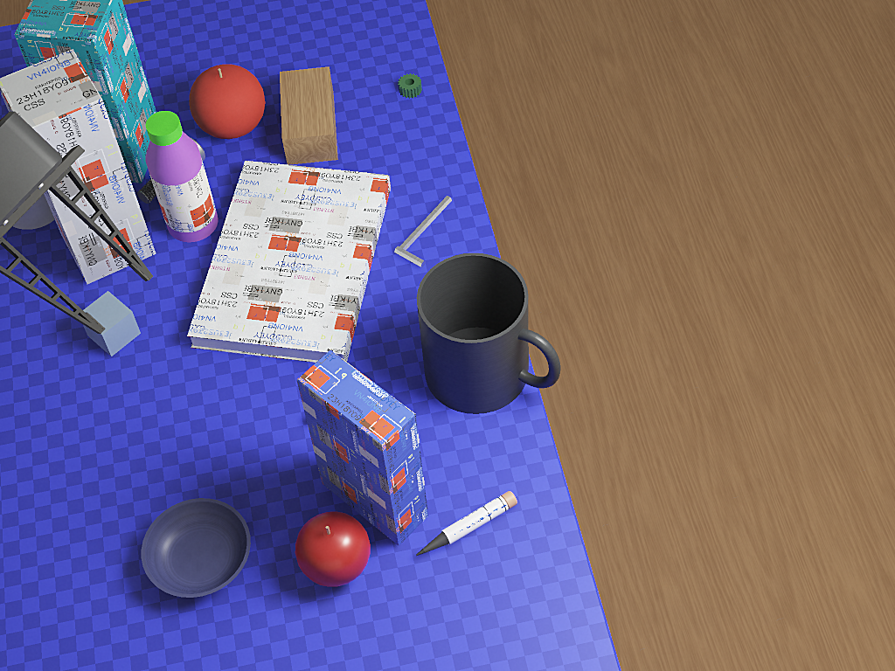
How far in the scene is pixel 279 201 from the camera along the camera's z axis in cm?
137.5

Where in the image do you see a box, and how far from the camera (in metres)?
(86,123), 1.209 metres

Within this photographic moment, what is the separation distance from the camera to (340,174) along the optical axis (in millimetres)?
1391

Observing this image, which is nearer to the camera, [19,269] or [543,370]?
[19,269]

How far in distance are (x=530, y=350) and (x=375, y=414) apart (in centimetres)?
116.7

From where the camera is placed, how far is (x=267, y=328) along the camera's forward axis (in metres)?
1.29

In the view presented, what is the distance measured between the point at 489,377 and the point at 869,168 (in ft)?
4.57

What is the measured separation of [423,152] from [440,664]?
53.2cm

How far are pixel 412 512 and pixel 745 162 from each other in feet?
4.65

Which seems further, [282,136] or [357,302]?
[282,136]

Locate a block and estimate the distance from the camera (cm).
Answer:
(114, 322), 128.4 cm

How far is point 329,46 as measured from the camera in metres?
1.52

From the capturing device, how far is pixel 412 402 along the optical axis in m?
1.26

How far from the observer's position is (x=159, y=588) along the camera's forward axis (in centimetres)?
115.0

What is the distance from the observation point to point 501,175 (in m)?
2.42

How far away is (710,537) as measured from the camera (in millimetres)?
2024

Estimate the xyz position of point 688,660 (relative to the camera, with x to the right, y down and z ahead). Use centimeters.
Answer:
(32.0, 43.2, 192.4)

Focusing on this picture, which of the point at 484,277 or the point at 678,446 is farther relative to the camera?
the point at 678,446

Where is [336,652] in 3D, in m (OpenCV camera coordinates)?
(-0.087, 0.249, 1.135)
